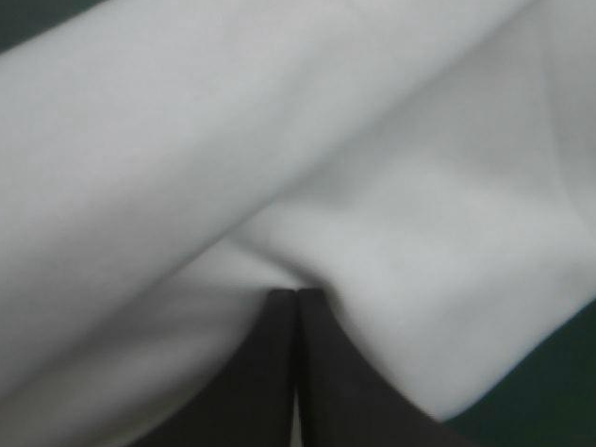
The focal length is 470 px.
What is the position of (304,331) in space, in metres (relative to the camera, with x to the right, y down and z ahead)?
(0.001, 0.022, 0.096)

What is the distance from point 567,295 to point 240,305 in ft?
0.32

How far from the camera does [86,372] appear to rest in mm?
110

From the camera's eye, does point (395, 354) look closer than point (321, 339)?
No

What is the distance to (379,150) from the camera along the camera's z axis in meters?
0.12

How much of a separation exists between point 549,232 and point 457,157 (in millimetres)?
37

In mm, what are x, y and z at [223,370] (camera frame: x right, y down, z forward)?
(-13, 25, 81)

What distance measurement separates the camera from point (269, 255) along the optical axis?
118mm

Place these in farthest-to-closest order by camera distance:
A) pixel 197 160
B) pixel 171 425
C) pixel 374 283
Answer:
1. pixel 374 283
2. pixel 197 160
3. pixel 171 425

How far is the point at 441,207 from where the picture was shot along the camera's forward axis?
13.1 centimetres

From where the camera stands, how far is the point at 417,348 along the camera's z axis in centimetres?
13.1

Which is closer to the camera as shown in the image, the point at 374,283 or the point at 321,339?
the point at 321,339

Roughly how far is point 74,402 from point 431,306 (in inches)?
3.63

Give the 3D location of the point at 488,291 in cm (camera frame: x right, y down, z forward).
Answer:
(5.5, 1.9, 13.6)

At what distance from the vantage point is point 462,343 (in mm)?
136

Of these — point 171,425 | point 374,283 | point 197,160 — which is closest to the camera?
point 171,425

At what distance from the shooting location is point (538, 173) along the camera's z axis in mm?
139

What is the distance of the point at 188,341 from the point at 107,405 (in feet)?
0.07

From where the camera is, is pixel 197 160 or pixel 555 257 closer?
pixel 197 160

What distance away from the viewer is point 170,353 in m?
0.12

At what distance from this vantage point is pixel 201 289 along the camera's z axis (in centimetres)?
11.4
